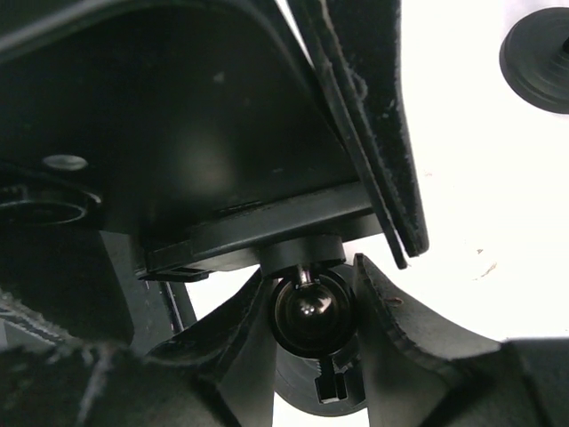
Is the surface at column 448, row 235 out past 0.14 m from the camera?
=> Yes.
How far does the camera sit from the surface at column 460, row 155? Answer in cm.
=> It's about 33.4 cm away.
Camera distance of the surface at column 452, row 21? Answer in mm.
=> Maybe 381 mm.
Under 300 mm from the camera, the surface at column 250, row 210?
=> Yes.
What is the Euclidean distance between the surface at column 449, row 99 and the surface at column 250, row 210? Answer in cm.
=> Somewhere around 31.3 cm.
